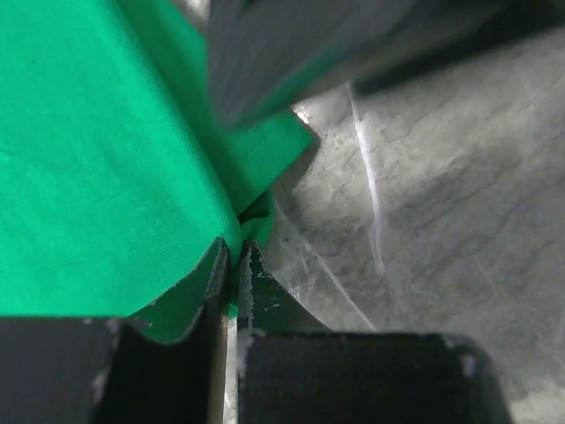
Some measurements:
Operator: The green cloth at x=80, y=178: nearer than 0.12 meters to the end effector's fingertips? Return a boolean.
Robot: True
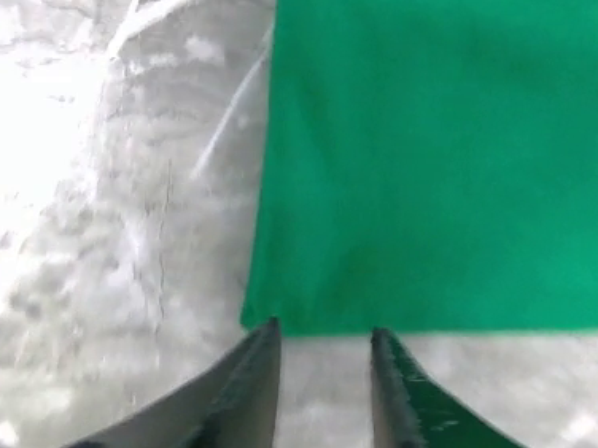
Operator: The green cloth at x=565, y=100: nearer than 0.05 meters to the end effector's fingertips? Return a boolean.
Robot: False
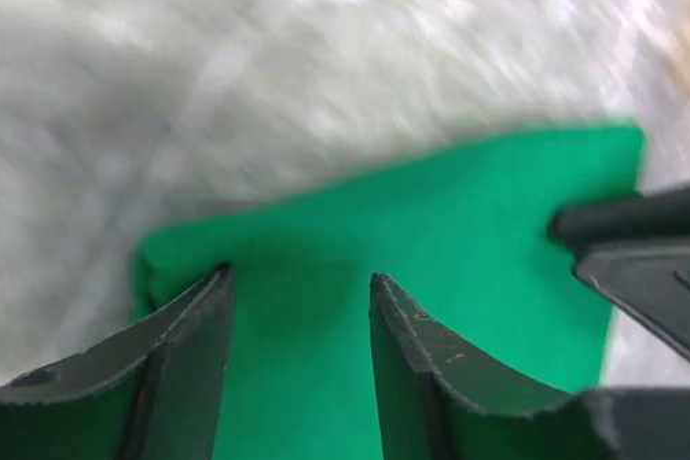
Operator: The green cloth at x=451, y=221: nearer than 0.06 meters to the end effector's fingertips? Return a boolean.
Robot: False
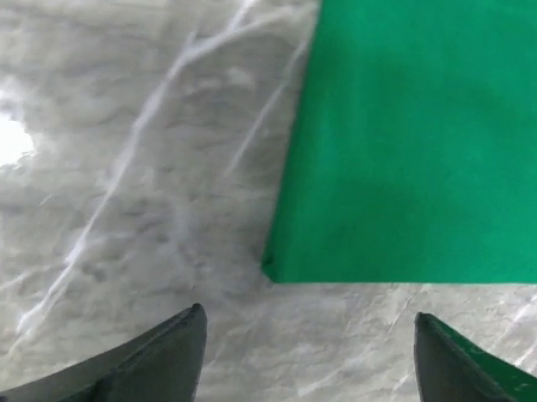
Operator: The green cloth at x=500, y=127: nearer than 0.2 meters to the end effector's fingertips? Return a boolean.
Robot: True
